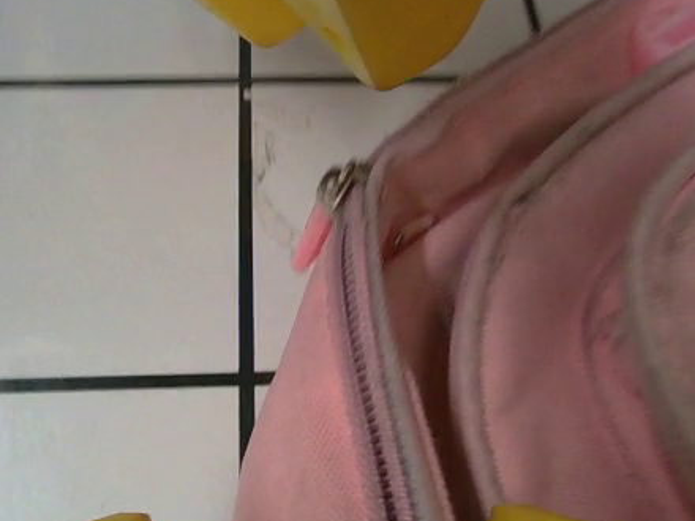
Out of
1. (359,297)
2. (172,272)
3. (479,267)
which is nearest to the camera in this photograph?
(359,297)

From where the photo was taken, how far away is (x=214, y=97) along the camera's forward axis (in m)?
0.198

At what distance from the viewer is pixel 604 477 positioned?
0.328ft

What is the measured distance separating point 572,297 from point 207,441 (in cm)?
8.9

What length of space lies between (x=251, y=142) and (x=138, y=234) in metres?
0.045

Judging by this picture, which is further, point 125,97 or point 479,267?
point 125,97

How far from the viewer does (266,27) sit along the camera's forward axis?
150 millimetres

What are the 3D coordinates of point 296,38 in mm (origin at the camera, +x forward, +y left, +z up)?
(213, 17, 74)

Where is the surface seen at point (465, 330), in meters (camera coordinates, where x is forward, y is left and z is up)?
(0.113, -0.021, -0.013)

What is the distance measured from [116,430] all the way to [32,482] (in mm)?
22

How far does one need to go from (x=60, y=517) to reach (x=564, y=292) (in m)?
0.121

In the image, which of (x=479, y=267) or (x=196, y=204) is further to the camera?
(x=196, y=204)

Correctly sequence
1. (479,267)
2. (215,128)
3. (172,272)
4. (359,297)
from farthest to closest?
(215,128) → (172,272) → (479,267) → (359,297)

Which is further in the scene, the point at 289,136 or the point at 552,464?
the point at 289,136

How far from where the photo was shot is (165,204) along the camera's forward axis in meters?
0.178

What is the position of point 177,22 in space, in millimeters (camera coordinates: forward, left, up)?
(212, 57, 80)

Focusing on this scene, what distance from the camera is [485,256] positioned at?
4.81 inches

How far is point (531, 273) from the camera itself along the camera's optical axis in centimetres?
12.0

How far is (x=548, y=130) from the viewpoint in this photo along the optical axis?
15.0 cm

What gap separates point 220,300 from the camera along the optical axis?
166 millimetres

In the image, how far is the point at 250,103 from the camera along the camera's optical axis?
199 mm

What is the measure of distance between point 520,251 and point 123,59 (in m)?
0.147

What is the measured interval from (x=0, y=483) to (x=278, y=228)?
97mm
